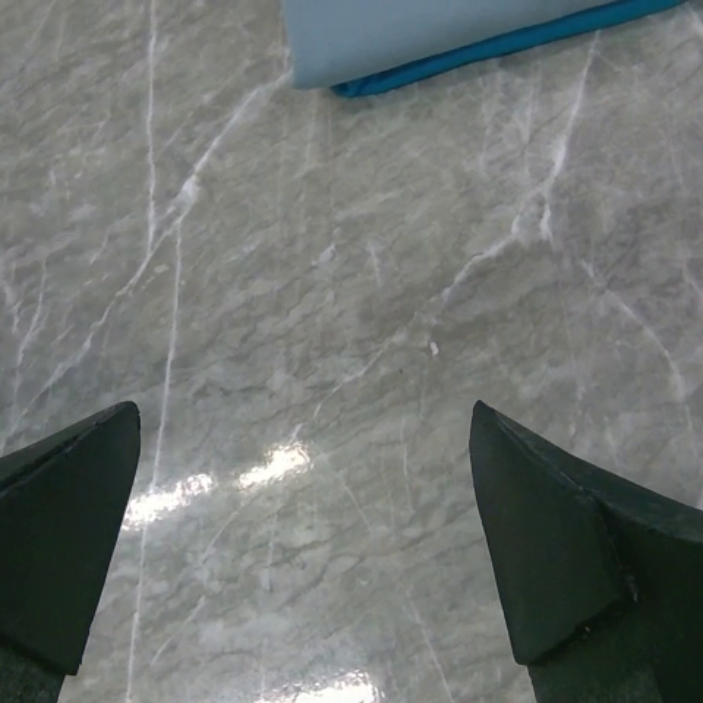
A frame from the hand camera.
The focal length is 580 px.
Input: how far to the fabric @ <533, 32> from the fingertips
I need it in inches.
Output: Around 11.4 inches
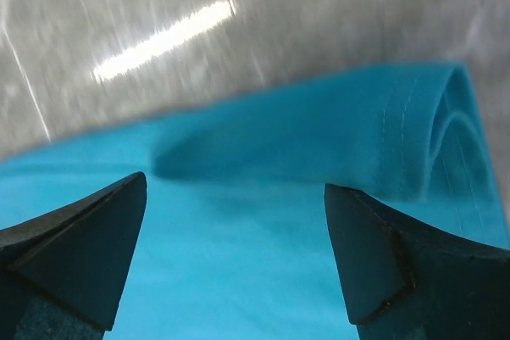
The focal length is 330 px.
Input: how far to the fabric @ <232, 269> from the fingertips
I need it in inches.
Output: Around 2.7 inches
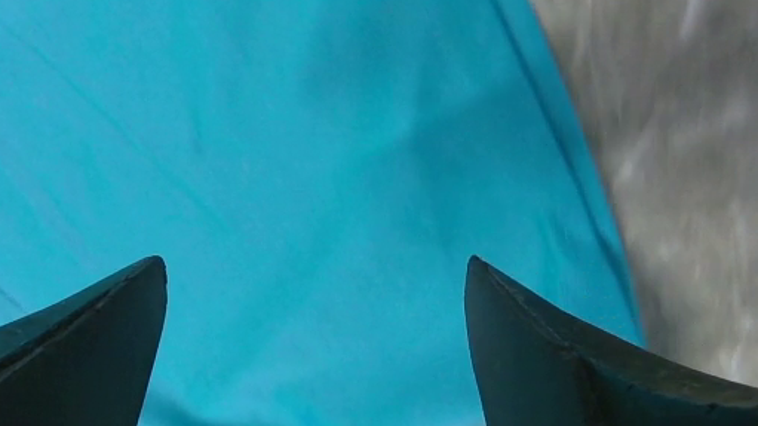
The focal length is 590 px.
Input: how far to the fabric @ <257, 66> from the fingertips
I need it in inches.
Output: Around 3.5 inches
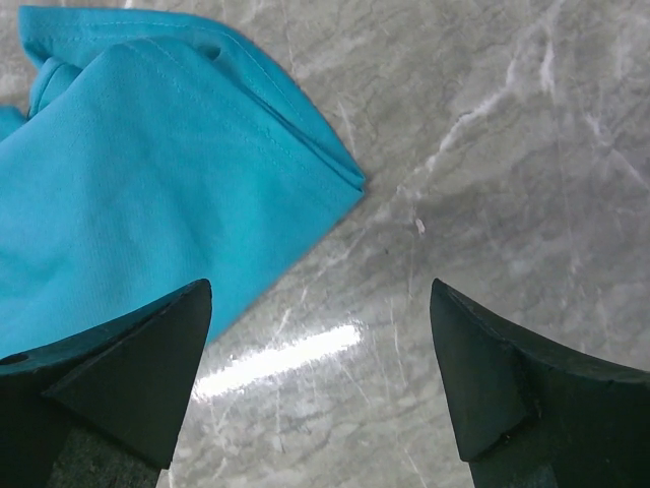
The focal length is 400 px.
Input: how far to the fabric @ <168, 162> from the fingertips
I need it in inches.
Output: Around 3.9 inches
